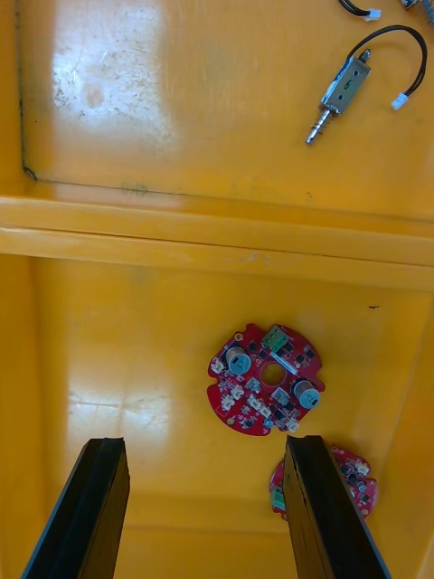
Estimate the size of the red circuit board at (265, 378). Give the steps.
Actual size ≈ 9.1 cm
Edge pixels: (228, 426), (300, 335)
Size in pixels = √((300 − 228)² + (426 − 335)²) = 116 px
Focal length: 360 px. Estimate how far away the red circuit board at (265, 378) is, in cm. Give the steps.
Distance from the camera = focal length × actual size ÷ size in pixels = 360 × 9.1 ÷ 116 = 28.2 cm
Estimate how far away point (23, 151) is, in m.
0.23
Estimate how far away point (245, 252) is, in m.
0.19
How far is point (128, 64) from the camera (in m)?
0.22
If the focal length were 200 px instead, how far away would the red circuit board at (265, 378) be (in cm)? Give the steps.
Distance from the camera = focal length × actual size ÷ size in pixels = 200 × 9.1 ÷ 116 = 15.7 cm
